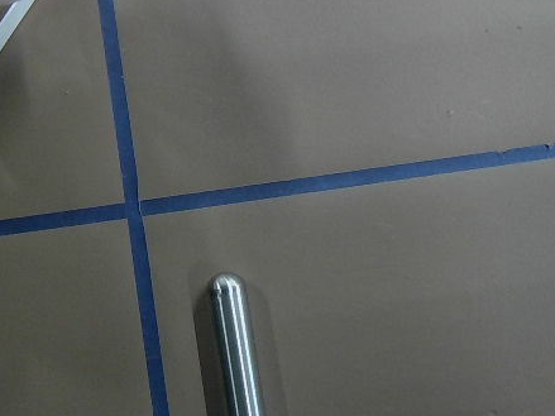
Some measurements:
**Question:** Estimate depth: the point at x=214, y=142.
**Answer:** 37.3 cm

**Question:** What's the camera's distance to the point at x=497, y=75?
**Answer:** 36.4 cm

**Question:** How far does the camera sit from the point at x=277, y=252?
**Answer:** 37.0 cm

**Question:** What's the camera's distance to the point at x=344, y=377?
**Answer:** 36.6 cm

